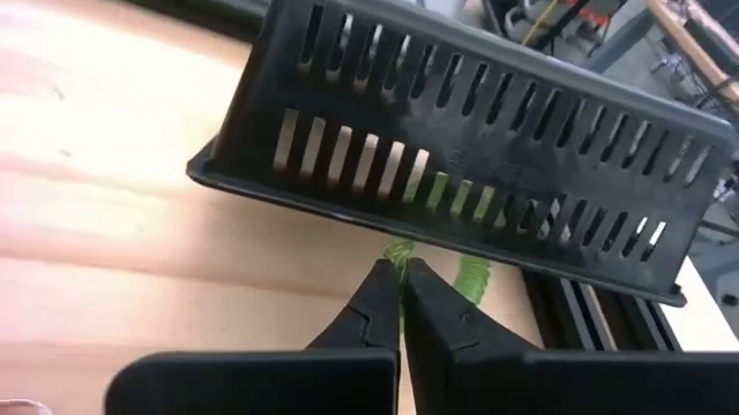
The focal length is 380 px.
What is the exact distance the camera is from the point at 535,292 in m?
0.19

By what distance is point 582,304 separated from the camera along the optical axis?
180 millimetres

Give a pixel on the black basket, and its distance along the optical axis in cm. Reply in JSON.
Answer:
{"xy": [462, 128], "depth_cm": 10.2}

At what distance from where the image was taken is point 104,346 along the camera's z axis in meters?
0.11

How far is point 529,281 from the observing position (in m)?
0.19

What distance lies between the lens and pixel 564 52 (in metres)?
2.50

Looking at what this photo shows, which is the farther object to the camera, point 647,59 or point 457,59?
point 647,59

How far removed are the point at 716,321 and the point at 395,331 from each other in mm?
299

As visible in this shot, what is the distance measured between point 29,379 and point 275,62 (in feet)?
0.34

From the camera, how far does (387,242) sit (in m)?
0.17

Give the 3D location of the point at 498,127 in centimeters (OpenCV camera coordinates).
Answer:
(3.6, -2.3, 10.3)

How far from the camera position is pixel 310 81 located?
9.7cm

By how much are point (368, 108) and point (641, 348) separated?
0.589 feet

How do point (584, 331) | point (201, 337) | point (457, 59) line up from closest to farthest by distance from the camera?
point (457, 59) → point (201, 337) → point (584, 331)

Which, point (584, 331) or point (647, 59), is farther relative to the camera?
point (647, 59)

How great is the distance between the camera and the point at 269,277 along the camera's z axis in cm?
13.8

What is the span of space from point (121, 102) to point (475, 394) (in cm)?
16.5

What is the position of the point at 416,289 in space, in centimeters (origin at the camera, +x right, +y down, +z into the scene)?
(1.1, 1.8, 8.5)
